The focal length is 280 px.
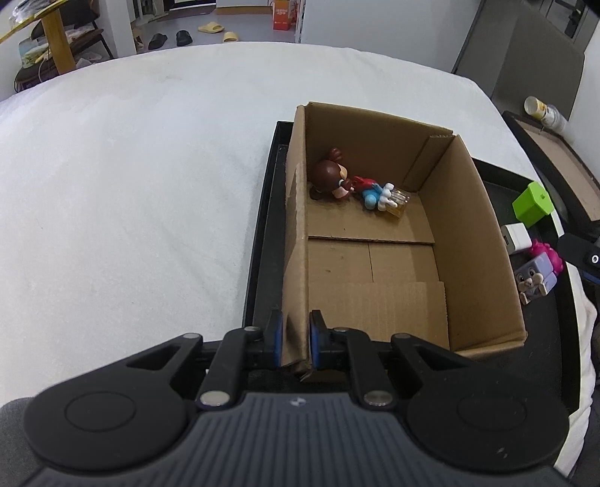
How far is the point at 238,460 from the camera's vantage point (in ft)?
0.131

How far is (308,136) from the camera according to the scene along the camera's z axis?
0.227 m

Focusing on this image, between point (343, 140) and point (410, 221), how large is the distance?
0.104m

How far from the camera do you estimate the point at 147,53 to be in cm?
46.1

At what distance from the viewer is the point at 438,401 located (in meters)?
0.053

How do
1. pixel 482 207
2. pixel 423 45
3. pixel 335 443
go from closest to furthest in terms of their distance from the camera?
1. pixel 335 443
2. pixel 482 207
3. pixel 423 45

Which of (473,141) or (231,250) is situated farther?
(473,141)

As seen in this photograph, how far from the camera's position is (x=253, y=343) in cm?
9.7

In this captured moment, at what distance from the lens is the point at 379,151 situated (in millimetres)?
236

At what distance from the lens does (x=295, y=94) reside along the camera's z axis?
1.249ft

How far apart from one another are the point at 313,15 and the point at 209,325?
154.0 centimetres

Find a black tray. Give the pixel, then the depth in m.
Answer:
(263, 232), 0.243 m

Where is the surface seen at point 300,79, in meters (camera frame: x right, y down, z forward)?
(0.007, -0.284, 0.406)

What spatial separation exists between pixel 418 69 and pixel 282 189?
492 mm

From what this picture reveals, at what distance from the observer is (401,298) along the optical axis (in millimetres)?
224

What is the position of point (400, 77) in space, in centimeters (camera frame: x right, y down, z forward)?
(20.6, -34.2, 45.1)

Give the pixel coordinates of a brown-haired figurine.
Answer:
(334, 178)

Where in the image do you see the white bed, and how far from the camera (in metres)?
(131, 169), 0.288 metres

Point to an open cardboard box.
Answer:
(469,240)

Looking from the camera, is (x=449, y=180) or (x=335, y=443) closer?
(x=335, y=443)

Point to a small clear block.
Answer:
(398,200)

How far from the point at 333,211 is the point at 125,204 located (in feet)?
0.730
